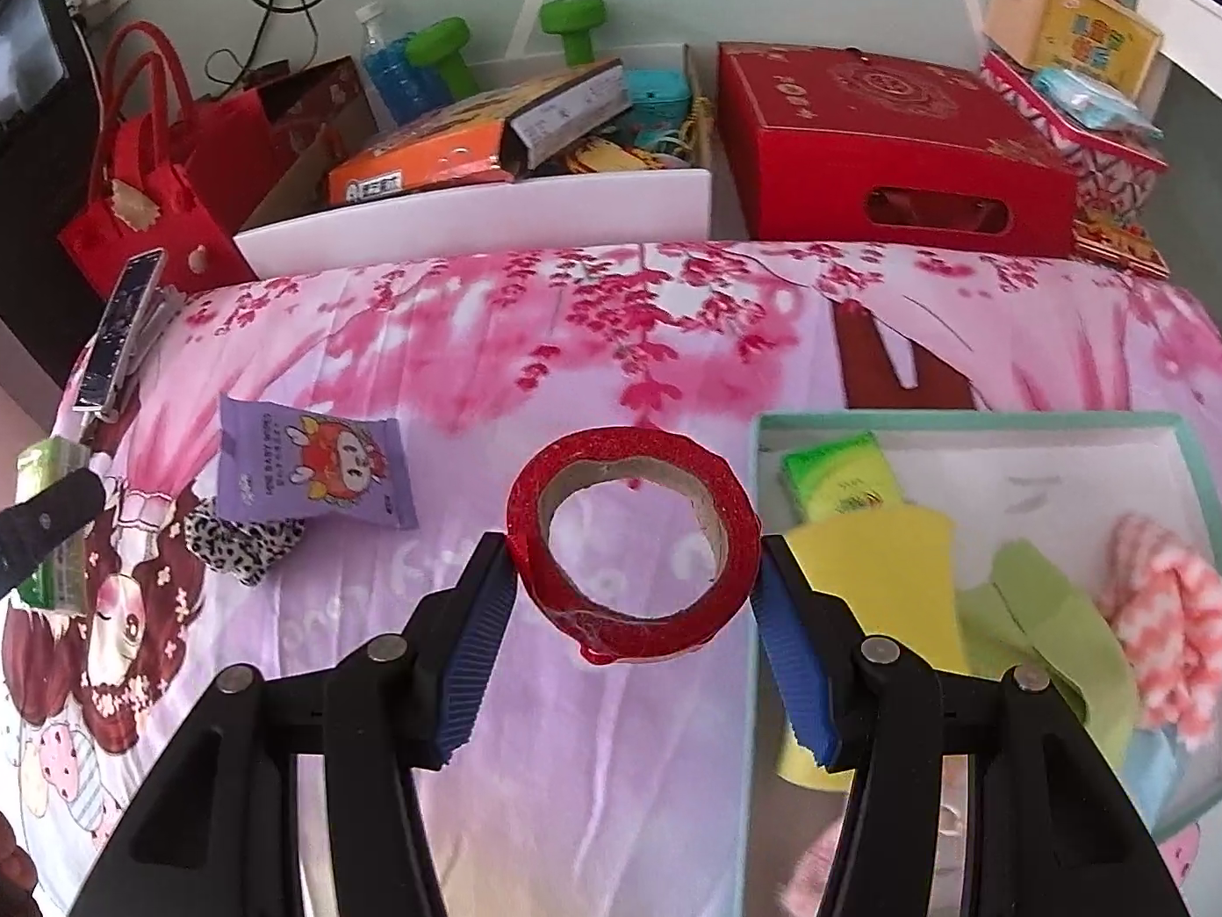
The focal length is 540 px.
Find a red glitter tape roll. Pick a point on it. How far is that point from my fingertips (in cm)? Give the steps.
Where the fingertips would meet: at (630, 552), depth ~ 12.9 cm
Red glitter tape roll: at (585, 458), depth ~ 12.4 cm
Forward = object depth - fingertip depth = 12.4 - 12.9 = -0.5 cm
Right of the fingertips ~ -1.1 cm
Down from the fingertips ~ -2.4 cm
Distance = sqrt(forward**2 + right**2 + down**2) = sqrt((-0.5)**2 + (-1.1)**2 + (-2.4)**2) = 2.7 cm
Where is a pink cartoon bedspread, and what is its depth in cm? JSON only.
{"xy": [595, 791], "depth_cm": 17.2}
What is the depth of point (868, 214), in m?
0.393
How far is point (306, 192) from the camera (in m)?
0.472
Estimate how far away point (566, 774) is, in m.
0.177
